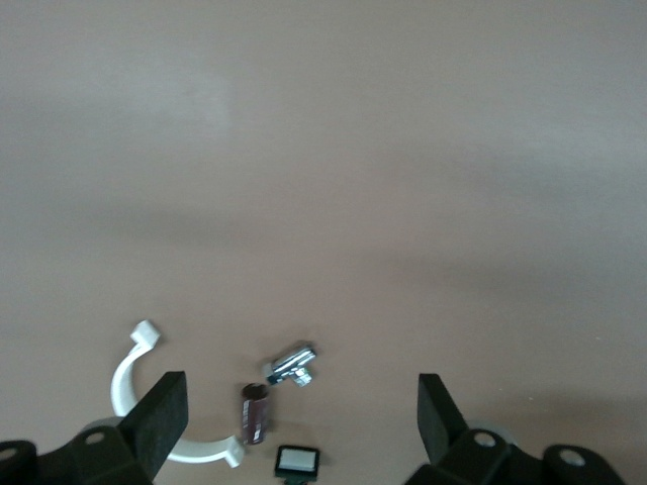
will need to grip the brown cylinder, how wide is it 1.1 inches.
How long is the brown cylinder physically? 2.7 inches.
From where this photo was taken, how far away is the brown cylinder? 16.9 inches.
